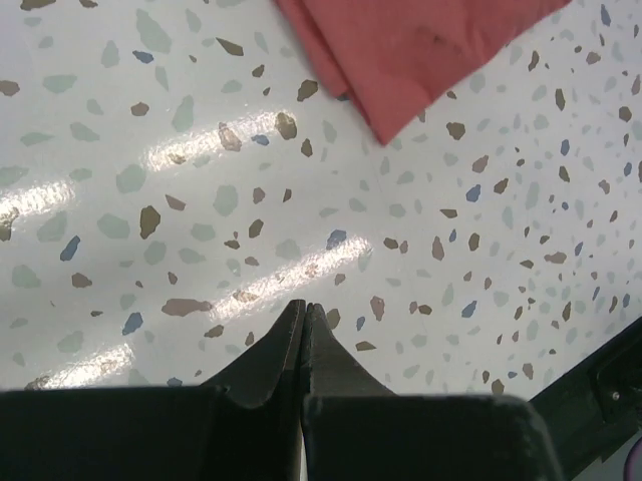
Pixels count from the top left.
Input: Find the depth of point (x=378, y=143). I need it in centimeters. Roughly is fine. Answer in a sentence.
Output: The estimated depth of point (x=378, y=143) from the camera is 30 cm.
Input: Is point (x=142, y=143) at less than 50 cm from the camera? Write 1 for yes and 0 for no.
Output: 1
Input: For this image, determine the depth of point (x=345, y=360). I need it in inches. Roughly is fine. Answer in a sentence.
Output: From the viewpoint of this photo, point (x=345, y=360) is 4 in away.
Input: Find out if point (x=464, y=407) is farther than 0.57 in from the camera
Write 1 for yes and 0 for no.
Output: 1
